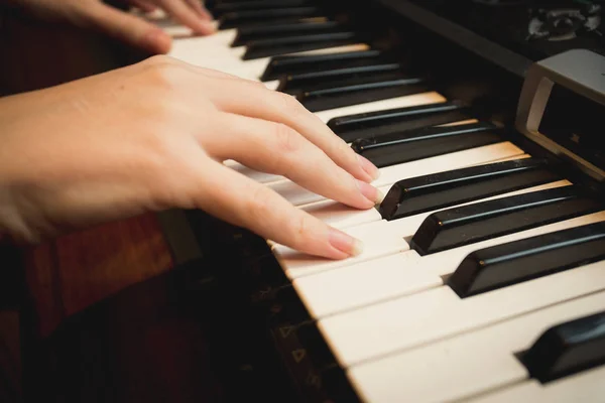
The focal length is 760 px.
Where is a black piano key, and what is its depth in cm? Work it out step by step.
Position in the image: (499, 218)
Edge pixels: (412, 238), (600, 202)
Size in the image = sqrt((600 - 412)^2 + (238 - 202)^2) = 191 px
Actual size: about 7.8 cm
Distance from the camera = focal length * actual size / size in the image = 760 * 7.8 / 191 = 31.0 cm
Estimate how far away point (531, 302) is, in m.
0.280
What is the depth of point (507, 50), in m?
0.376
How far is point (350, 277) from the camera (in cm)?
28.9
